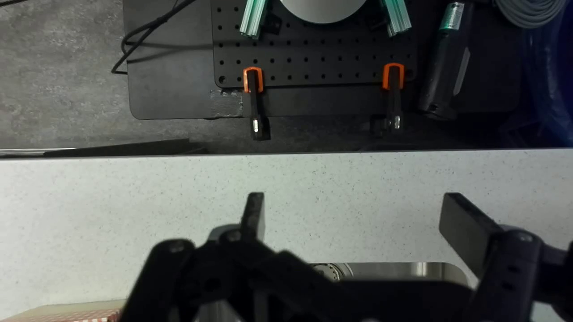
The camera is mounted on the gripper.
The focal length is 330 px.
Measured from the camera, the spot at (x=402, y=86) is 19.2 inches away.
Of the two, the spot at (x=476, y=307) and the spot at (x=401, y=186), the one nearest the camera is the spot at (x=476, y=307).
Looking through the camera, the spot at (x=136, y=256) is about 18.2 inches away.
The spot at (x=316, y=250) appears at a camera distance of 17.7 inches.
